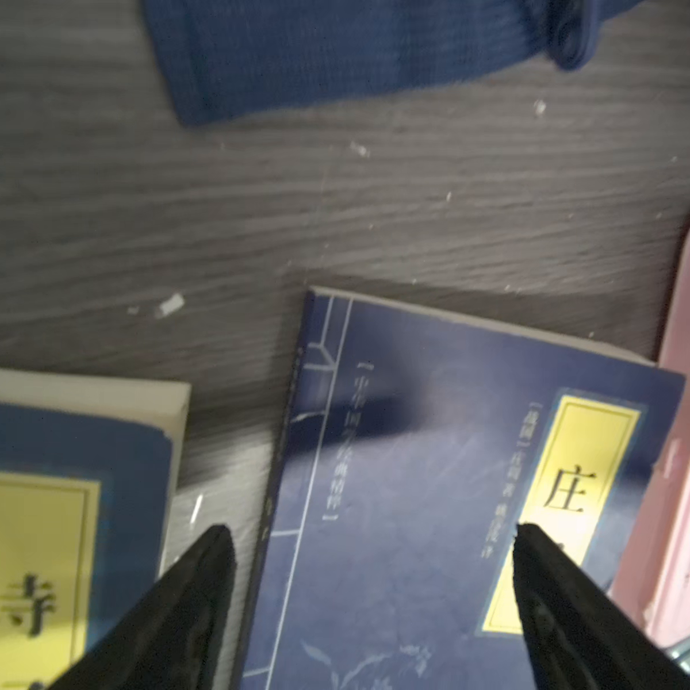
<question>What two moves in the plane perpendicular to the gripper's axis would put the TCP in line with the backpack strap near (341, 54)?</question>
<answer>Left by 0.5 centimetres, up by 10.2 centimetres.</answer>
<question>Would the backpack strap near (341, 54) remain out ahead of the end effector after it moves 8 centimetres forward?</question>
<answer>No.</answer>
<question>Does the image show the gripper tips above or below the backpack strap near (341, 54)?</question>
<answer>Below.</answer>
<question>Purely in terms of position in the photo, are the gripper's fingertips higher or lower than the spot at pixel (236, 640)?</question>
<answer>Higher.</answer>
